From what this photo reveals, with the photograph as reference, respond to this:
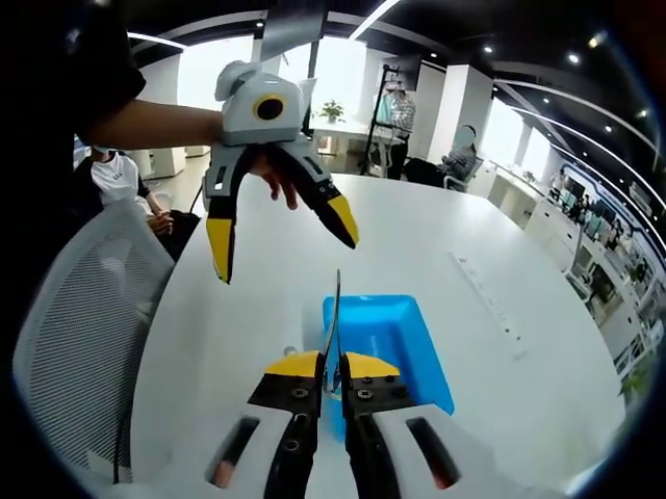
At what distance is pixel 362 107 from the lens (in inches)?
126.30

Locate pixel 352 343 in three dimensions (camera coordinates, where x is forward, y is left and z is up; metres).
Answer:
(0.267, -0.022, -0.116)

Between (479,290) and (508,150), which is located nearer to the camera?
(479,290)

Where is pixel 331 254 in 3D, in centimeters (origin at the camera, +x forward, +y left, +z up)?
(40.8, 0.7, -0.1)

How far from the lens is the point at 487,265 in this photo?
1.488 ft

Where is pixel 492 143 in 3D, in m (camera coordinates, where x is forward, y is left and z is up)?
(3.301, -3.294, 2.301)

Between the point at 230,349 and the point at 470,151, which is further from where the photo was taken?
the point at 470,151

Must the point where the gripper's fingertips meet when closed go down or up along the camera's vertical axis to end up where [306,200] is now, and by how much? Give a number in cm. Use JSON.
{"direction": "up", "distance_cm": 11.4}

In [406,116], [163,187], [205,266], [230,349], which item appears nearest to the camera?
[230,349]

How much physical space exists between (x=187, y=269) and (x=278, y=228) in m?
0.207

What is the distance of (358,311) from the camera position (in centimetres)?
27.7

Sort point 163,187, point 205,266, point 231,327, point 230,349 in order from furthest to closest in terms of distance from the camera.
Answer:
point 163,187, point 205,266, point 231,327, point 230,349

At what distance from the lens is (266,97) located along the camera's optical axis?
0.137 metres

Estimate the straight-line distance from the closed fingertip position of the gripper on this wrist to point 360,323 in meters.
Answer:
0.170

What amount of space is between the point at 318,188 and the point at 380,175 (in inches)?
94.12

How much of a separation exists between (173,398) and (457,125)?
4.478 metres

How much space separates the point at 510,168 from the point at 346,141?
385.6cm

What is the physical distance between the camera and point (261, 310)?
0.290m

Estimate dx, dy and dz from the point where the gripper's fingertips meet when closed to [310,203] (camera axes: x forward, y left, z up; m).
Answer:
(0.080, 0.028, 0.110)

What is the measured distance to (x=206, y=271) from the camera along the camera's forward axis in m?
0.325

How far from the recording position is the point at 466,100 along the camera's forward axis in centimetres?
270.9

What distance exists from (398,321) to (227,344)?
23.3 cm

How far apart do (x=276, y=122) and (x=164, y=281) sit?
32.5 cm

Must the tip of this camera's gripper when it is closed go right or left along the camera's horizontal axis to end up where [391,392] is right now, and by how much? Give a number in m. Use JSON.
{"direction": "right", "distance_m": 0.018}

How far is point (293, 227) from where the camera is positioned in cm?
46.1

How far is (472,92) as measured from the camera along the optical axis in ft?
8.485

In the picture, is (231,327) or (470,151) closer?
(231,327)
